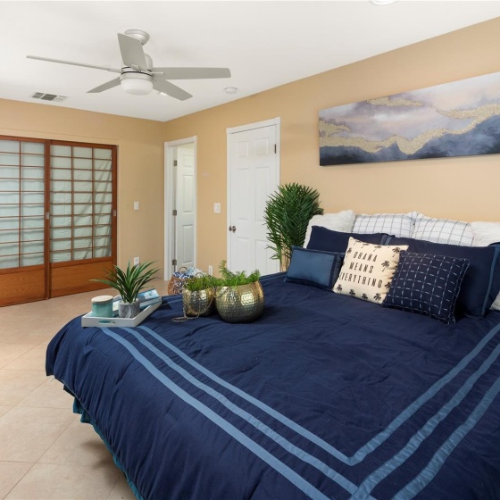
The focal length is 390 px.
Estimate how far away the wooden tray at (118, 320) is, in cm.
188.5
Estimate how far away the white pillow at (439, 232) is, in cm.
251.0
